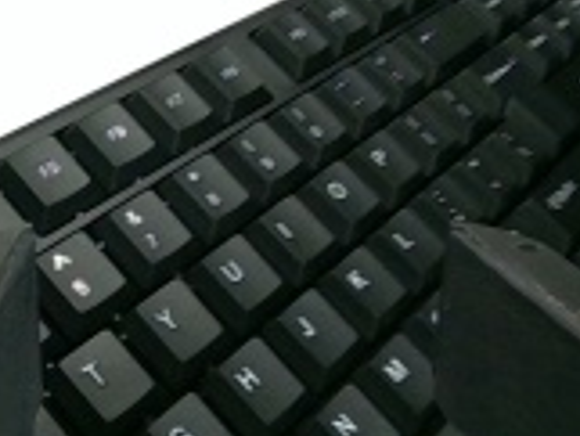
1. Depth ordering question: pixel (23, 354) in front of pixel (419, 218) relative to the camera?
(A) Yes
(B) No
(A)
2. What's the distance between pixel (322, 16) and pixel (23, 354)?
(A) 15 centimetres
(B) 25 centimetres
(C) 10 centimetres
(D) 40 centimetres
(A)
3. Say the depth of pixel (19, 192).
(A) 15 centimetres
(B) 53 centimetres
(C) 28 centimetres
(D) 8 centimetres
(A)
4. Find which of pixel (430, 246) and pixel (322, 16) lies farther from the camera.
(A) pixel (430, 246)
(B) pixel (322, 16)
(B)
